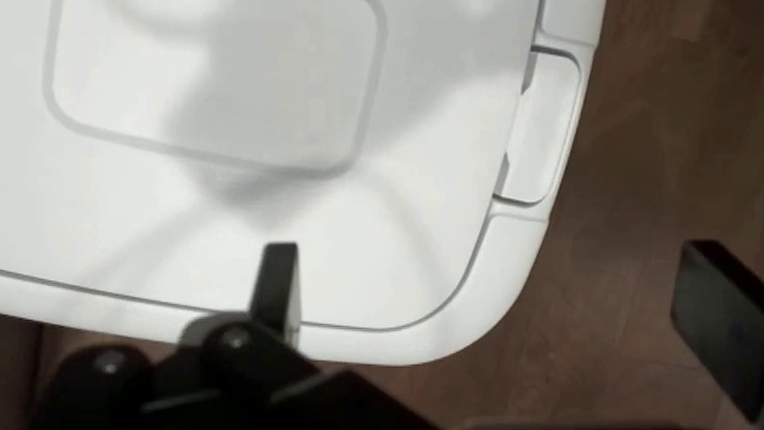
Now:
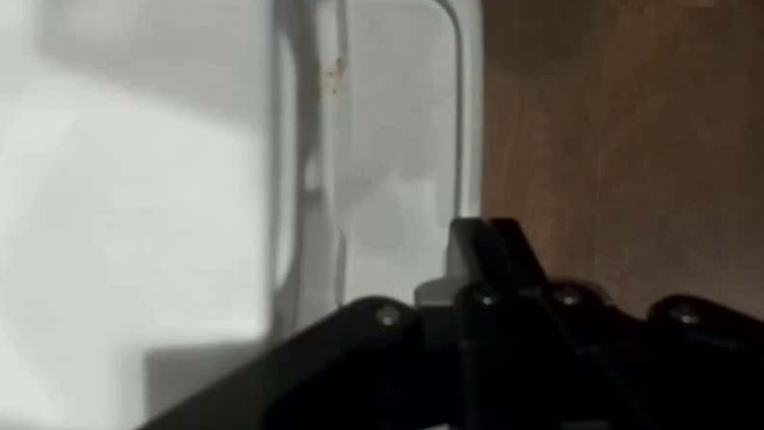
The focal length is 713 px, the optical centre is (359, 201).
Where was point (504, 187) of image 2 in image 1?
hidden
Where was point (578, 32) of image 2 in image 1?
hidden
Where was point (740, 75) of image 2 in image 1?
[702, 99]
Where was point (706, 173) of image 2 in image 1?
[658, 168]
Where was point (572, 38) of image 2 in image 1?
hidden
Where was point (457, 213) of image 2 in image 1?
[557, 164]
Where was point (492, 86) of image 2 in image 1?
hidden
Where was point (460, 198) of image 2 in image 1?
[560, 158]
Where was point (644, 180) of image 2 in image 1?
[612, 164]
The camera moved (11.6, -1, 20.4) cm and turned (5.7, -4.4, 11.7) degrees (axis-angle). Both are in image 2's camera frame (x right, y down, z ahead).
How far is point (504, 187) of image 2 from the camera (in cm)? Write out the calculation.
Same point in image 1: hidden, so can't triangulate
Depth by eye: about 79.9 cm
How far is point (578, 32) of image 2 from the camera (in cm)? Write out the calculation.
Same point in image 1: hidden, so can't triangulate
Depth by eye: about 78.8 cm
